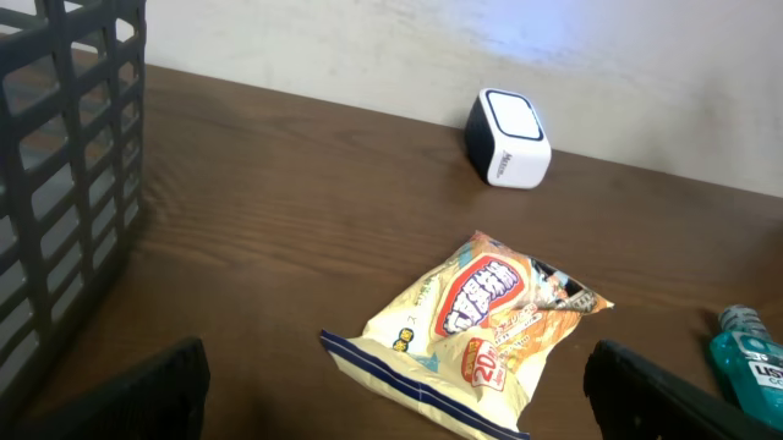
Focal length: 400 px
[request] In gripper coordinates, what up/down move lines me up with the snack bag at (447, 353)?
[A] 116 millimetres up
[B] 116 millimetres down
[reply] B
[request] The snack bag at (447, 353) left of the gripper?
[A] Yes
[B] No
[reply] B
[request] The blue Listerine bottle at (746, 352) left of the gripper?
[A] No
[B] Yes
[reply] A
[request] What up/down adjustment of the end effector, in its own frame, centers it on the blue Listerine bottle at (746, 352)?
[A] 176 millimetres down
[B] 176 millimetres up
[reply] A
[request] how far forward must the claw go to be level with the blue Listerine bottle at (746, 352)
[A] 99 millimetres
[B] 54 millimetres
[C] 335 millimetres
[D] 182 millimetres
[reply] D
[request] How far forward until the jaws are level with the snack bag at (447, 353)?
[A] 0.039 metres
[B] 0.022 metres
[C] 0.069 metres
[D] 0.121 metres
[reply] D
